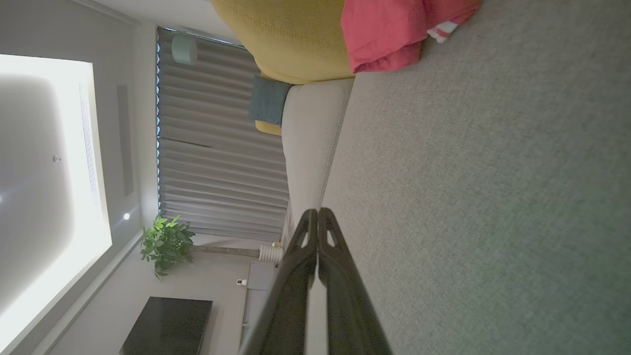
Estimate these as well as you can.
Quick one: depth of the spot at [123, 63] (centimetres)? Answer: 293.8 cm.
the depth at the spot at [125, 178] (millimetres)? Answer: 3509 mm.
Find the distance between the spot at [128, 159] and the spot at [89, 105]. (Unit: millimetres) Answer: 1081 mm.
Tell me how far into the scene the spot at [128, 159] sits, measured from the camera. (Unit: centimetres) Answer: 347.3 cm.
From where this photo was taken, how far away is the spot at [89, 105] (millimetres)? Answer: 2528 mm.
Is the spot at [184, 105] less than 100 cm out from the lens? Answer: Nope.
